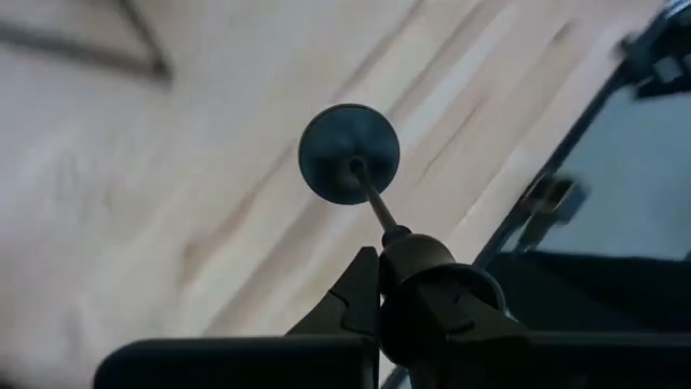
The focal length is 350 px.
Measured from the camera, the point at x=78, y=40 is 10.2 inches away.
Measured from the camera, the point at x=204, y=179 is 11.6 inches away.
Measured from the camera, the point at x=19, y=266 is 10.2 inches away.
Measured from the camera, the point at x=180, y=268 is 11.6 inches away.
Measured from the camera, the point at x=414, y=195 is 14.1 inches away.
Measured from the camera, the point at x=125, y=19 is 10.5 inches away.
